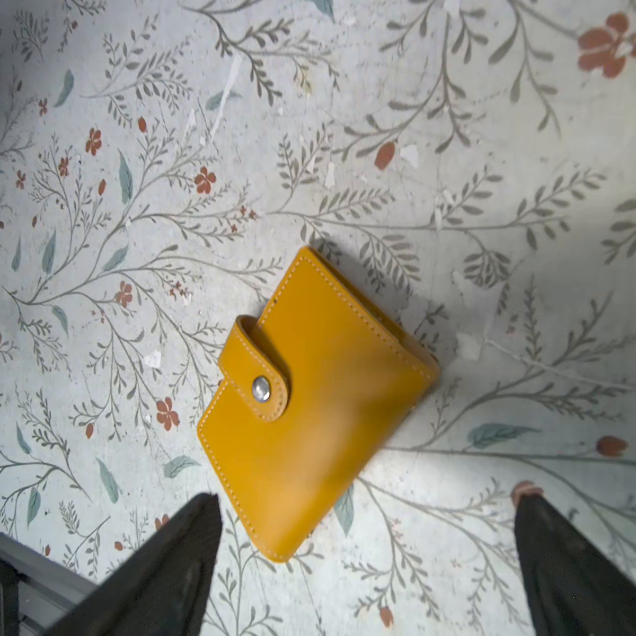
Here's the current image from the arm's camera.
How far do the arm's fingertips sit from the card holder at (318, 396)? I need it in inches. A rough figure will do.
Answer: About 2 inches straight-line.
